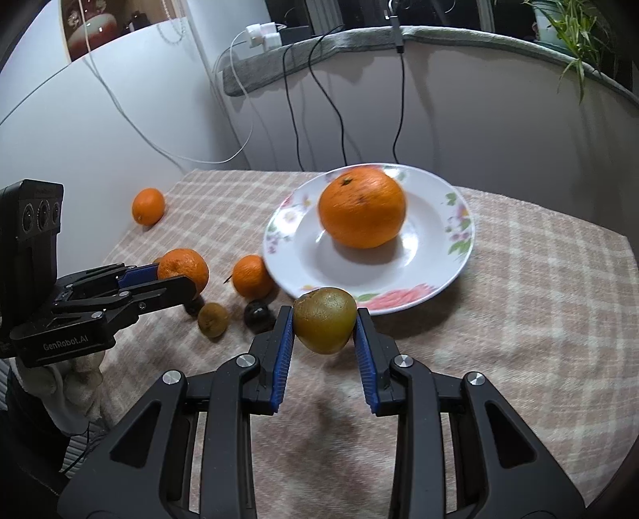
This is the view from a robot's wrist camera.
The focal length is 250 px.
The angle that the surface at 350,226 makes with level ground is 72 deg.
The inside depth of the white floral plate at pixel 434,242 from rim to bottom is 2.9 centimetres.
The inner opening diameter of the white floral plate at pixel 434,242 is 16.5 centimetres.
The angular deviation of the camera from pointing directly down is 43 deg.
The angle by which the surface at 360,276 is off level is 6 deg.
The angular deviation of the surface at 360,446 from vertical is 90 deg.
